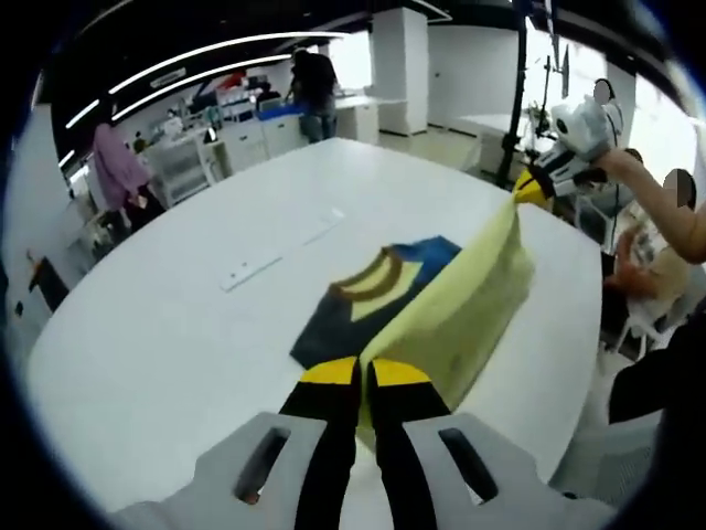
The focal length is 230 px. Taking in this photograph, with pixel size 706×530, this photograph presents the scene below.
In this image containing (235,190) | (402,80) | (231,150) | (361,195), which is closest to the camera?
(361,195)

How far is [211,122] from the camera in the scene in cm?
389.9

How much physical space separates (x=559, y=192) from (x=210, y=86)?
253.06 inches

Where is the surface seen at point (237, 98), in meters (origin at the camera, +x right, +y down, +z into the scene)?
(-3.012, -3.836, 4.055)

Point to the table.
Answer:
(166, 332)

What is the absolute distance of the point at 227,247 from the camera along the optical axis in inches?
17.92

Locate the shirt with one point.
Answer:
[469,305]

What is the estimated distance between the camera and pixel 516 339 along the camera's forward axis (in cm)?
27.3

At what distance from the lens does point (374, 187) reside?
613mm

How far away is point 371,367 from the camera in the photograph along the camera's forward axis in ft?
0.353

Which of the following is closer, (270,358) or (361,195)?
(270,358)

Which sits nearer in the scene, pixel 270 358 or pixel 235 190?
pixel 270 358

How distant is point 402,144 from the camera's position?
11.176ft

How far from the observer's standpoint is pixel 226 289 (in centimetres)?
36.8

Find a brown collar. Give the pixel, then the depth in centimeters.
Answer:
[371,279], 36.8 centimeters

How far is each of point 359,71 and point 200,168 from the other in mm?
4180

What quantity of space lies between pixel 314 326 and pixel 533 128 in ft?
2.641

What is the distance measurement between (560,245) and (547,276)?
0.485ft

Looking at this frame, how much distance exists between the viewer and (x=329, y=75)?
5.920 ft

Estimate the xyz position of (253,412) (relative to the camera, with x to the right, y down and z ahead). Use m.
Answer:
(-0.136, 0.190, 0.220)

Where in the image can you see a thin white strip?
(281, 250)
